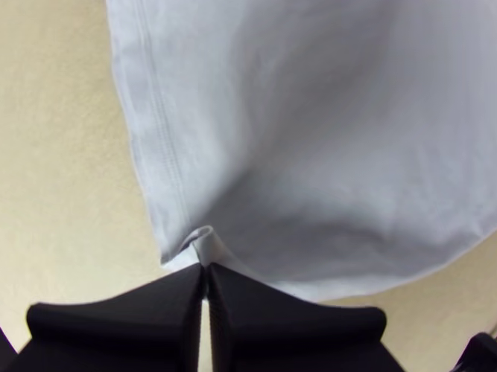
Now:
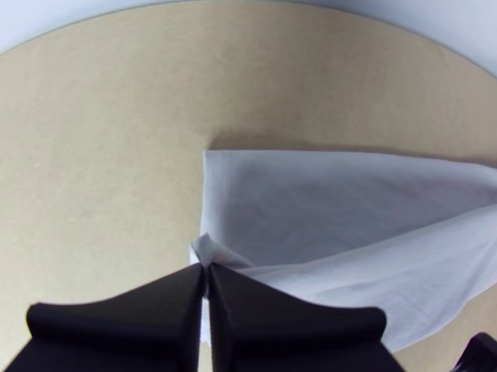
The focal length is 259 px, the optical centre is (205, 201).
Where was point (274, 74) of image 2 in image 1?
out of view
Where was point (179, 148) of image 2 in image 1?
out of view
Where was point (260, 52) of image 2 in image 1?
out of view
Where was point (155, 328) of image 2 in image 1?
on the gripper
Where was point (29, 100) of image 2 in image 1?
out of view
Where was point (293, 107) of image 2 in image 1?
out of view
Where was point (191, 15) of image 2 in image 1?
out of view
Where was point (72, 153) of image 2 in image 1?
out of view
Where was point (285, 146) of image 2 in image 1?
out of view
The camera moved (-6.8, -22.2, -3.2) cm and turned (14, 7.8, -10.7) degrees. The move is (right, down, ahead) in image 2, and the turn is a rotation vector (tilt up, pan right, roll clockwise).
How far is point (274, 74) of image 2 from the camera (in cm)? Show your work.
Same point in image 1: out of view, so can't triangulate
Depth ≈ 18.5 cm
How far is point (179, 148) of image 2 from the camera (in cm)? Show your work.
Same point in image 1: out of view, so can't triangulate
Depth ≈ 18.4 cm
